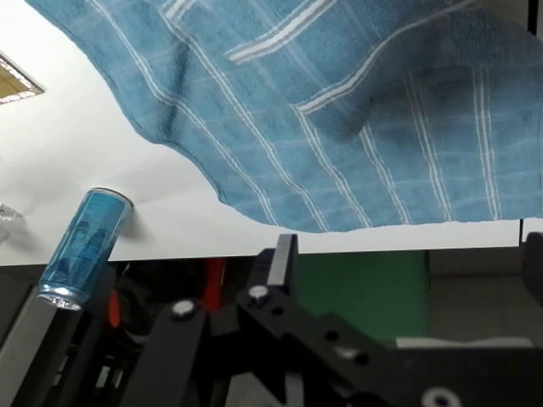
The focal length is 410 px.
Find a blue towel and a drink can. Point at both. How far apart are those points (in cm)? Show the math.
Blue towel: at (348, 95), depth ≈ 32.0 cm
Drink can: at (80, 259), depth ≈ 55.3 cm
Offset across the image ≈ 38.3 cm
Depth offset = 55.3 − 32.0 = 23.3 cm
Distance = √(offset across the image² + depth offset²) = √(38.3² + 23.3²) = 44.8 cm
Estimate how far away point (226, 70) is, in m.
0.383
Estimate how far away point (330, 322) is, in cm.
9.5
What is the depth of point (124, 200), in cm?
61.9
